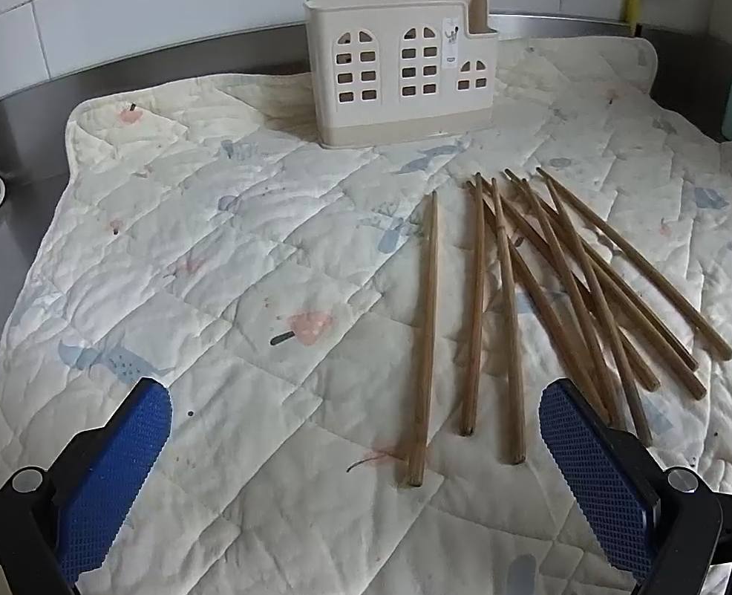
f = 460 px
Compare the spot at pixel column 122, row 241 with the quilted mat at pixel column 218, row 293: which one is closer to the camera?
The quilted mat at pixel column 218, row 293 is closer.
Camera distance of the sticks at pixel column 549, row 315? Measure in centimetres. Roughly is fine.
Close to 26 centimetres.
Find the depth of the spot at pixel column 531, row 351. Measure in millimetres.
About 243 millimetres.
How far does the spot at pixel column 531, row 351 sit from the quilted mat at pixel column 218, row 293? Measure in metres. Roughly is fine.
~0.20 metres
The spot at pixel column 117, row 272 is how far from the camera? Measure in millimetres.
Approximately 309 millimetres.
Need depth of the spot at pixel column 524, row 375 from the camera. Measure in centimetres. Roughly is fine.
Around 23 centimetres.
